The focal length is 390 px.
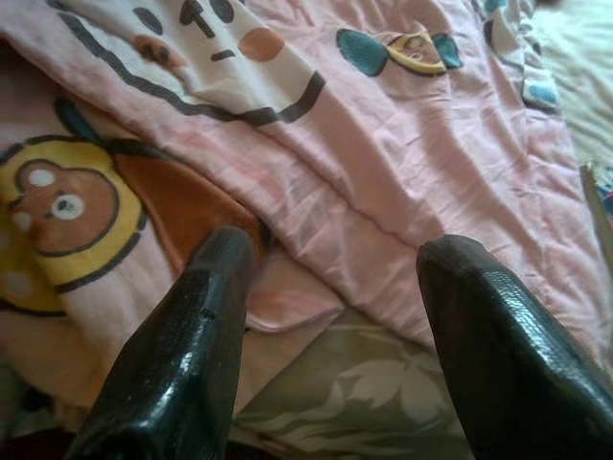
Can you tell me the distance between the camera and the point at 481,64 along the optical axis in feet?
1.295

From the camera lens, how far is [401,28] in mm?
388

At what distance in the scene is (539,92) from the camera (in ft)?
1.301

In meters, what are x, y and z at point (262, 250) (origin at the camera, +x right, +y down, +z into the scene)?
(-0.025, 0.013, 0.234)

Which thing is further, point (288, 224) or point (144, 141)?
point (288, 224)

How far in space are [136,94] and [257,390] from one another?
19.2 cm

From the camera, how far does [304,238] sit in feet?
0.795

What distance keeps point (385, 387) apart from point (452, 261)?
0.210 metres

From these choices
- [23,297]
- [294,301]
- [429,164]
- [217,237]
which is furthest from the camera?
[429,164]

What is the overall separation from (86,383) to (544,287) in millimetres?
292

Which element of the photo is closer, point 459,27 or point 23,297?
point 23,297

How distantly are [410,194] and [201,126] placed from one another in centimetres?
14.5

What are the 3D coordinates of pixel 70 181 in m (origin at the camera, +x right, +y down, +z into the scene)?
(-0.114, -0.023, 0.187)

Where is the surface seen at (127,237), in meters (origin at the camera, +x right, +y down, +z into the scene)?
(-0.087, 0.004, 0.190)

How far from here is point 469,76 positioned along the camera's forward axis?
0.378 meters

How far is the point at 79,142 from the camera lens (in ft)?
0.652

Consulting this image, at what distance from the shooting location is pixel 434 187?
11.58 inches

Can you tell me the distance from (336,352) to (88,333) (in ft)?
0.505

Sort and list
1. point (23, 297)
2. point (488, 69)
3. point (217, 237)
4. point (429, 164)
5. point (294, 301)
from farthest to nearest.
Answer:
point (488, 69)
point (429, 164)
point (294, 301)
point (23, 297)
point (217, 237)

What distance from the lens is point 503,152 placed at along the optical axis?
33.5 cm

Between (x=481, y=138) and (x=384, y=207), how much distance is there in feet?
0.460

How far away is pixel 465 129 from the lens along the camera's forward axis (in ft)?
1.102

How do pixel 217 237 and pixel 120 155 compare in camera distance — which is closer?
pixel 217 237
